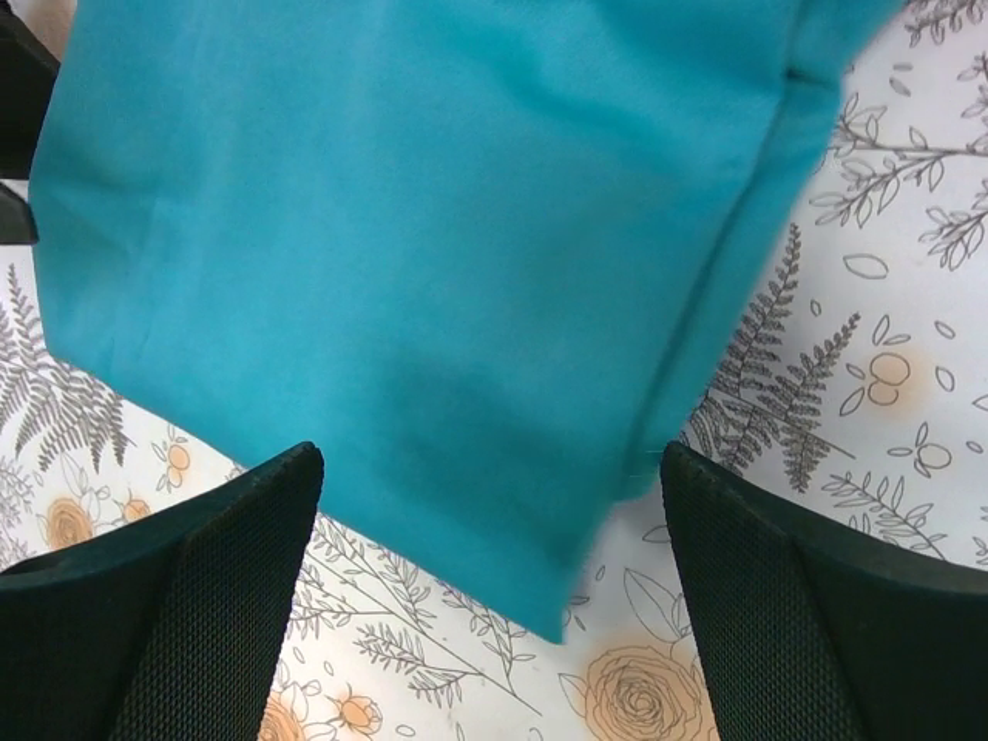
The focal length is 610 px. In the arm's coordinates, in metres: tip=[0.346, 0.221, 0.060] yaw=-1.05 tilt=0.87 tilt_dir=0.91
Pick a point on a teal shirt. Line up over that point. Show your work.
Teal shirt: pixel (448, 243)
Spot straight below the gripper: (539, 432)
Gap right in the image ≈ -0.027 m
Gap up in the image ≈ 0.056 m
Image right, in the arm's axes = (cos(yaw), sin(yaw)) = (cos(-1.05), sin(-1.05)) = (0.498, -0.867)
Image up, in the arm's axes = (-sin(yaw), cos(yaw)) = (0.867, 0.498)
Move = gap right * image right + gap up * image up = -0.027 * (0.498, -0.867) + 0.056 * (0.867, 0.498) = (0.035, 0.051) m
Goal = tip + move = (0.346, 0.221) + (0.035, 0.051) = (0.381, 0.272) m
Distance to move = sqrt(0.035^2 + 0.051^2) = 0.062 m
Already lined up (within 0.02 m)? 0.062 >= 0.02, so no
